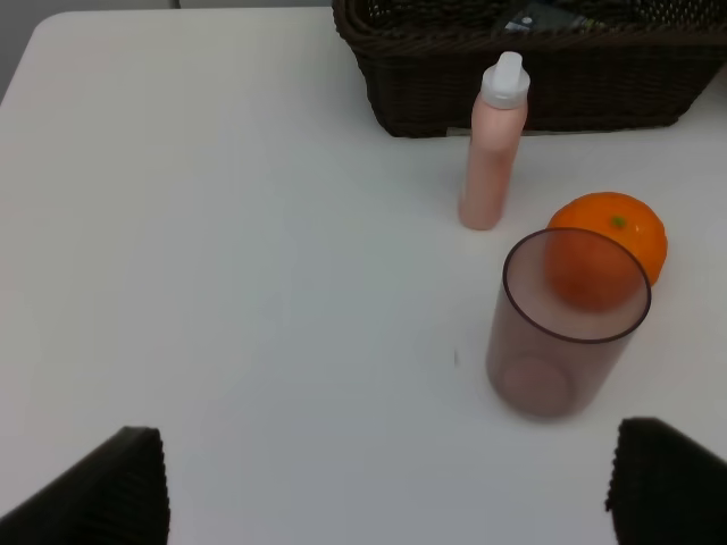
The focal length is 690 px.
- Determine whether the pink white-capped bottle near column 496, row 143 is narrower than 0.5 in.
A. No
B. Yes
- A
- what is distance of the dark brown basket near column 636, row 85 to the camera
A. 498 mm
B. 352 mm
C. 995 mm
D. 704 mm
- A
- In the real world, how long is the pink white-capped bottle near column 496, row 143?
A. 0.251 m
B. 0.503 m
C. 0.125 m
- C
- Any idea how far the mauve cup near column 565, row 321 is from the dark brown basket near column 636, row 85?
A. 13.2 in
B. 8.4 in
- B
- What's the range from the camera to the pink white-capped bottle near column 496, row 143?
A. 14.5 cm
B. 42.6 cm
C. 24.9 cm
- B
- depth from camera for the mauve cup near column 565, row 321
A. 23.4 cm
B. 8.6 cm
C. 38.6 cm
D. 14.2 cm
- C
